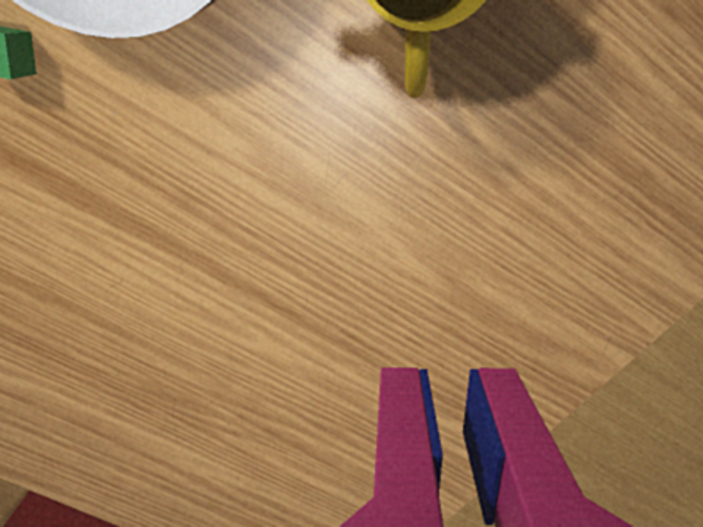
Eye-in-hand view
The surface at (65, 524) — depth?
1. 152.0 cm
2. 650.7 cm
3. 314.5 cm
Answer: 1
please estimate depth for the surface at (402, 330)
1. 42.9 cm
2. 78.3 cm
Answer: 1
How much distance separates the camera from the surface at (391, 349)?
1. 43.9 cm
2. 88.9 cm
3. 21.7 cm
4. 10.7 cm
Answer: 1
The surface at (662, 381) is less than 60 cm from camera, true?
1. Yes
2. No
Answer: 2
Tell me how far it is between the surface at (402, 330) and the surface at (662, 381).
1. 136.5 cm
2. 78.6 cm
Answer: 1
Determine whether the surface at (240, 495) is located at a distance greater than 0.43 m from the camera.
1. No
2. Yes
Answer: 2
